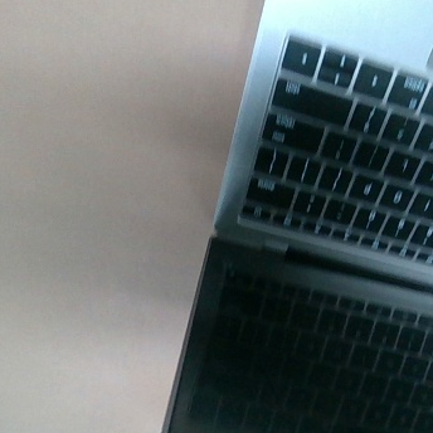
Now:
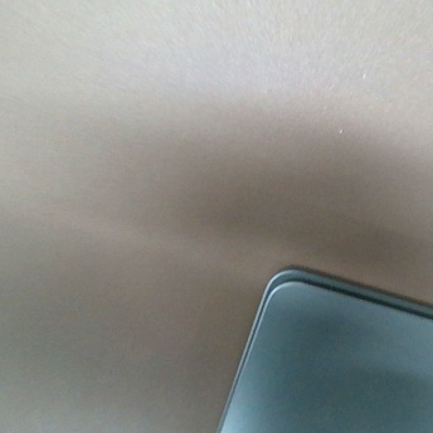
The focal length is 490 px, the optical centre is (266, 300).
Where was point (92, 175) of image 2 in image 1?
out of view
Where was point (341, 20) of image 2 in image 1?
out of view
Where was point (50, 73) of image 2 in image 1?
out of view
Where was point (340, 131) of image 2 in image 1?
out of view
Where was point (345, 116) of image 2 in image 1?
out of view
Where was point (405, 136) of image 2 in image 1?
out of view
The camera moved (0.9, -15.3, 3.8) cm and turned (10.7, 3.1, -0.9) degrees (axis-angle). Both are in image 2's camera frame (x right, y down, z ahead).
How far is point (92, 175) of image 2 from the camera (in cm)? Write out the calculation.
Match in image 1: out of view, so can't triangulate
Depth by eye: about 16.8 cm
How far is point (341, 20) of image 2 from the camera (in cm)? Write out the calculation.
Match in image 1: out of view, so can't triangulate
Depth by eye: about 15.0 cm
